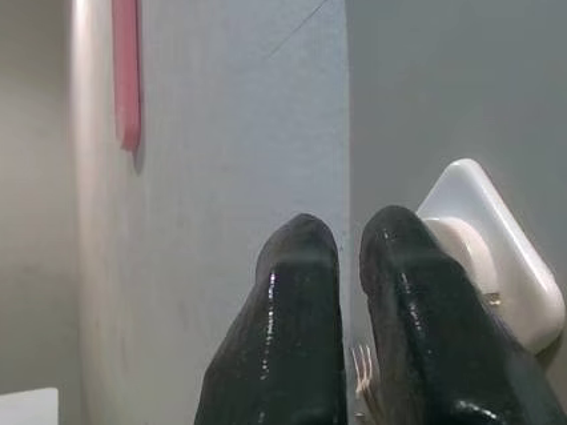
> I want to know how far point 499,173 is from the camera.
Point 499,173 sits about 11.3 centimetres away.
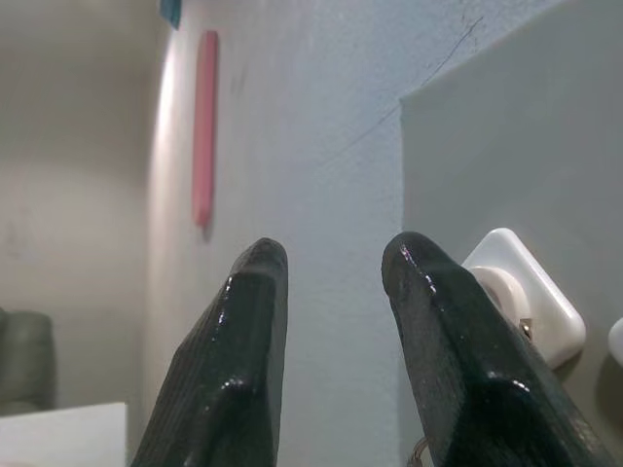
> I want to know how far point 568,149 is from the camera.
Point 568,149 sits about 11.1 centimetres away.
